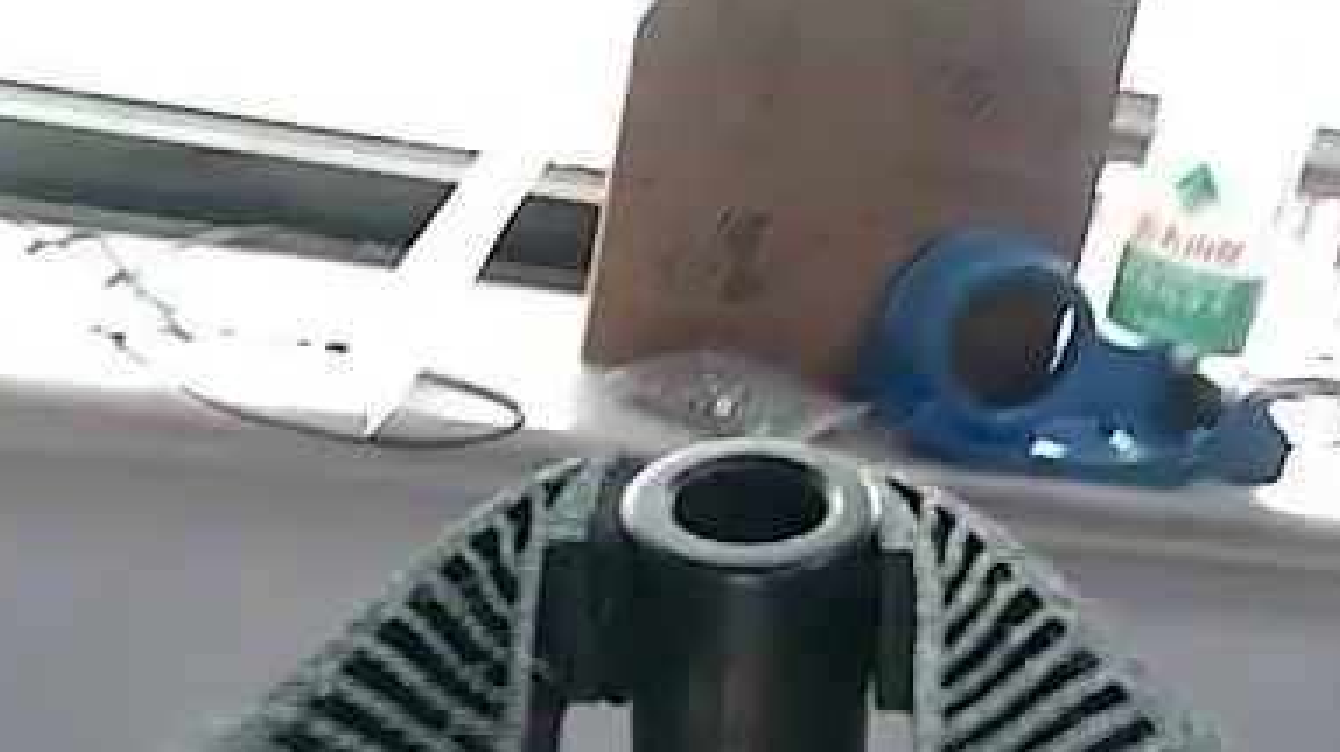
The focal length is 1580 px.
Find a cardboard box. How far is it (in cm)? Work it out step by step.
Pixel: (858, 85)
Endpoints: (623, 114), (1090, 206)
Span in the image = sqrt((1090 - 623)**2 + (206 - 114)**2) = 476 px
True span ~ 20.0 cm
Depth = focal length * true span / span in the image = 1580 * 20.0 / 476 = 66.4 cm
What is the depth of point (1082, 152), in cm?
66.3
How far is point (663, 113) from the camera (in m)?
0.621
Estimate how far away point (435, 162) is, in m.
0.860
